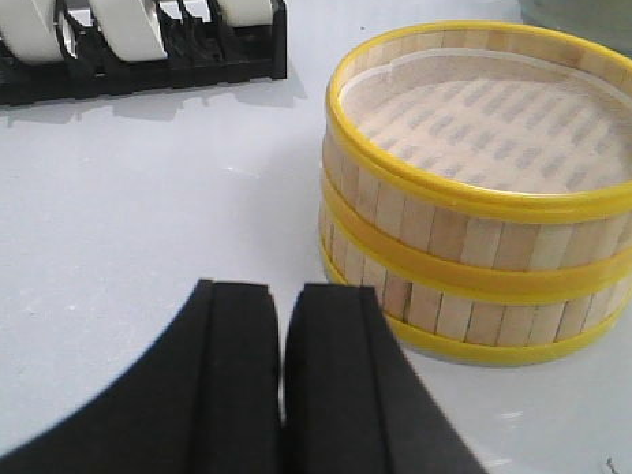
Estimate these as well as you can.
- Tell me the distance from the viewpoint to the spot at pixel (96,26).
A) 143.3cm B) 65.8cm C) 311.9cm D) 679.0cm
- B
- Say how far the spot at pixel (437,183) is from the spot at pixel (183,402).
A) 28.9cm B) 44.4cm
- A
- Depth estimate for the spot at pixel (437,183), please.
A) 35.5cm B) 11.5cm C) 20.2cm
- A
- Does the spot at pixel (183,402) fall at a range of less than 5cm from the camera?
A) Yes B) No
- B
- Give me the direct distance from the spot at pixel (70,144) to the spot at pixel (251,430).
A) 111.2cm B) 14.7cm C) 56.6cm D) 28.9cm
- C
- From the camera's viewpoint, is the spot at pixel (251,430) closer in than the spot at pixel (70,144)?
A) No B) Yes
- B
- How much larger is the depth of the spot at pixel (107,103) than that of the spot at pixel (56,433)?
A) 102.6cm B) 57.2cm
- B
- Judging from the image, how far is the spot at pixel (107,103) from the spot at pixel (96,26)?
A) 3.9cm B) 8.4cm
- B
